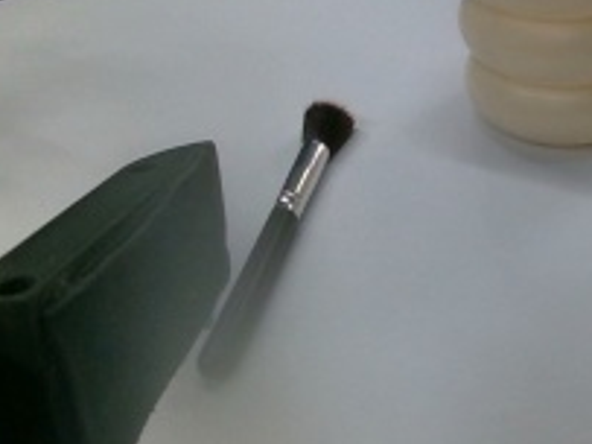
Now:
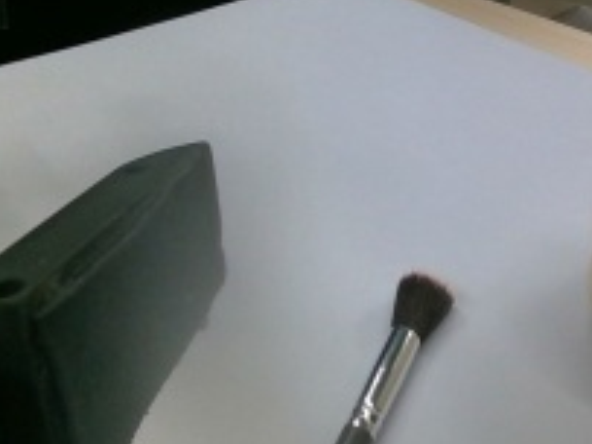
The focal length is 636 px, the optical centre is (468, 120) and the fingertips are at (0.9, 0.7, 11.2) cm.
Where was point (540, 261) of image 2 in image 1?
[429, 87]
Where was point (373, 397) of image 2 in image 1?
[293, 188]
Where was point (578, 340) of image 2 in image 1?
[466, 129]
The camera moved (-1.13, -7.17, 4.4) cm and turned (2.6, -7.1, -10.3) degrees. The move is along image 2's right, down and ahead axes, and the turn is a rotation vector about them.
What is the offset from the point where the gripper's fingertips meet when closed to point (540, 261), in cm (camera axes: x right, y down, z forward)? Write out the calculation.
Same point in image 1: (429, 87)
Lens distortion: small
Corrected for the turn = (429, 87) rotated by (-2.6, 7.1, 10.3) degrees = (511, 116)
Disparity in y = 116 - 261 = -145 px
Pixels from centre = 116 - 120 = -4 px
Depth = (focal length · move down - pixels from centre · move ahead) / disparity = (636 · (-7.17) - (-4) · 4.4) / (-145) = (-4560.12 - (-17.6)) / (-145) = -4542.52 / (-145) = 31.3 cm
Right of the camera = (x - centre x) · depth / focal length = (540 - 468) · 31.3 / 636 = 3.5 cm
Down from the camera = (y - centre y) · depth / focal length = (261 - 120) · 31.3 / 636 = 6.9 cm
From the fingertips = (right, down, depth) - fingertips = (3.5, 6.9, 31.3) - (0.9, 0.7, 11.2) = (2.6, 6.2, 20.1) cm
Between the fingers? no
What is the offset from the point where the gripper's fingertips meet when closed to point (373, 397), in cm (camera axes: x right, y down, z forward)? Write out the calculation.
Same point in image 1: (293, 188)
Lens distortion: small
Corrected for the turn = (293, 188) rotated by (-2.6, 7.1, 10.3) degrees = (363, 190)
Disparity in y = 190 - 397 = -207 px
Pixels from centre = 190 - 120 = 70 px
Depth = (focal length · move down - pixels from centre · move ahead) / disparity = (636 · (-7.17) - 70 · 4.4) / (-207) = (-4560.12 - 308) / (-207) = -4868.12 / (-207) = 23.5 cm
Right of the camera = (x - centre x) · depth / focal length = (373 - 468) · 23.5 / 636 = -3.5 cm
Down from the camera = (y - centre y) · depth / focal length = (397 - 120) · 23.5 / 636 = 10.2 cm
From the fingertips = (right, down, depth) - fingertips = (-3.5, 10.2, 23.5) - (0.9, 0.7, 11.2) = (-4.4, 9.5, 12.3) cm
Between the fingers? no
